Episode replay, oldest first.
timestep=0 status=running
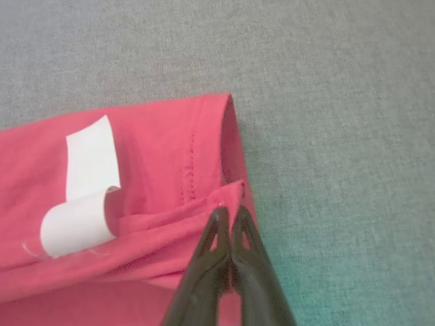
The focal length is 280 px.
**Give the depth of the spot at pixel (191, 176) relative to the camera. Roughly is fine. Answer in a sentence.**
Its depth is about 115mm.

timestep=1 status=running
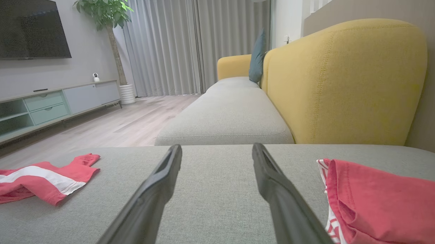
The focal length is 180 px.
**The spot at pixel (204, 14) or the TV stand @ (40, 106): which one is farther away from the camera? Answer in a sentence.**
My answer is the spot at pixel (204, 14).

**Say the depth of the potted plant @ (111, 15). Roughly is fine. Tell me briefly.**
Looks like 2994mm.

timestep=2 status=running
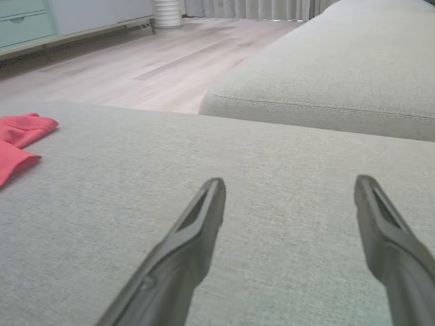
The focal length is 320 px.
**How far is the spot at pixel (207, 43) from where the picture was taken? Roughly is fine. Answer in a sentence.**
It's 2631mm away.

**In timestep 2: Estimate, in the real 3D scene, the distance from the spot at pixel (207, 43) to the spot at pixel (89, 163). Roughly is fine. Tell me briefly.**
approx 2513mm

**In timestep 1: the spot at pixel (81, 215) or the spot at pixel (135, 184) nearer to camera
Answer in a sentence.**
The spot at pixel (81, 215) sits closer.

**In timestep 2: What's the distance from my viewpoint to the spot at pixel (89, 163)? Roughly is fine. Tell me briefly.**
Roughly 305mm from the viewpoint.

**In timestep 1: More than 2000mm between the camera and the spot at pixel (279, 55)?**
no

